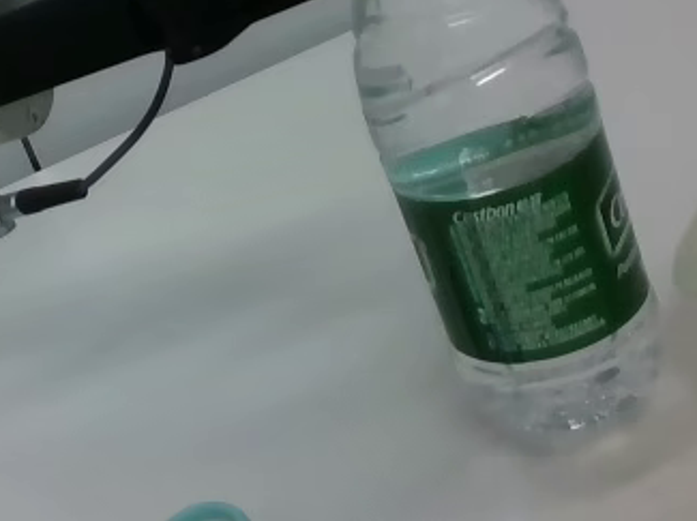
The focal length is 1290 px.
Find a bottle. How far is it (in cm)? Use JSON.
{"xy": [470, 61], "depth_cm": 33.7}
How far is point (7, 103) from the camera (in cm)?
38.6
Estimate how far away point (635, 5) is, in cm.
69.3
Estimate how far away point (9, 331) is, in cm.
59.8
